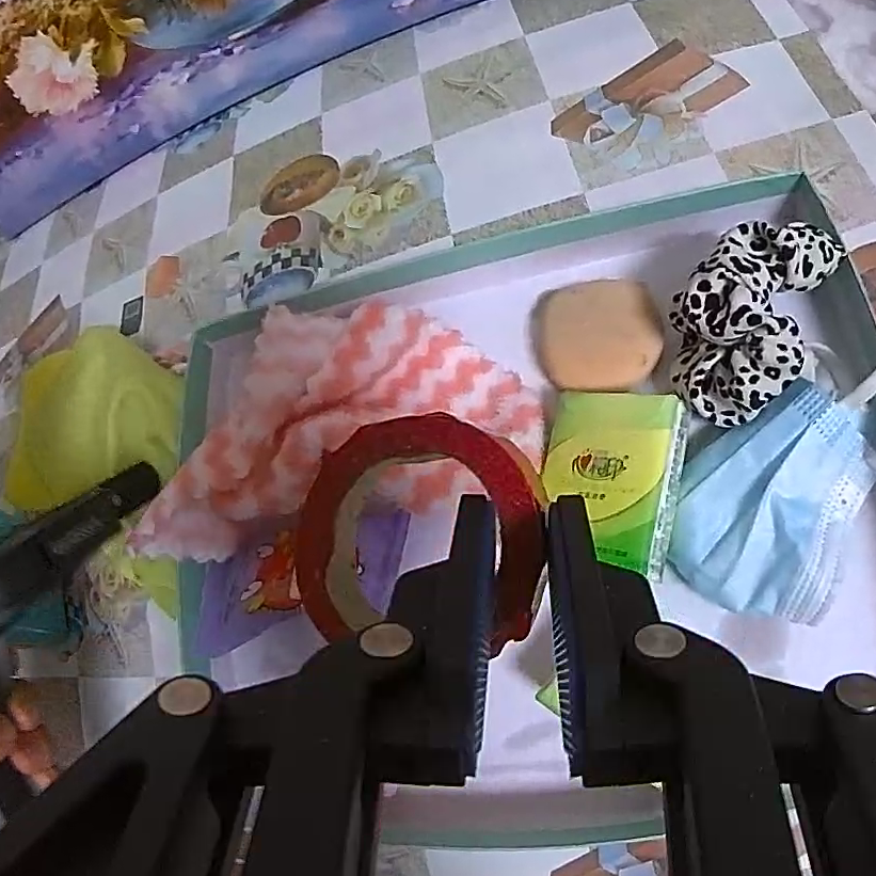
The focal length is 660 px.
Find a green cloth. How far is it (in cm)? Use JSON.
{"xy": [95, 400], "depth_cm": 29.0}
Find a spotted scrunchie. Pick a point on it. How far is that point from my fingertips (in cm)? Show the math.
Where the fingertips would meet: pixel (517, 521), depth ≈ 12.9 cm
Spotted scrunchie: pixel (746, 315), depth ≈ 20.7 cm
Forward = object depth - fingertip depth = 20.7 - 12.9 = 7.8 cm
Right of the fingertips ≈ 7.6 cm
Down from the fingertips ≈ -4.5 cm
Straight-line distance = √(forward² + right² + down²) = √(7.8² + 7.6² + (-4.5)²) = 11.8 cm
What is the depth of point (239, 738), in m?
0.064
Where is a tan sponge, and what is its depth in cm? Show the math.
Position in the image: (601, 335)
Opposite edges: (536, 335), (663, 335)
Apparent size = 663 - 536 = 127 px
True size ≈ 5.1 cm
Distance = focal length × true size / apparent size = 660 × 5.1 / 127 = 26.5 cm
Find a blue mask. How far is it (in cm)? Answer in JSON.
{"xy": [767, 528], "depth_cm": 20.4}
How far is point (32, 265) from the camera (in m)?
0.427
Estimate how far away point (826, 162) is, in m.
0.278
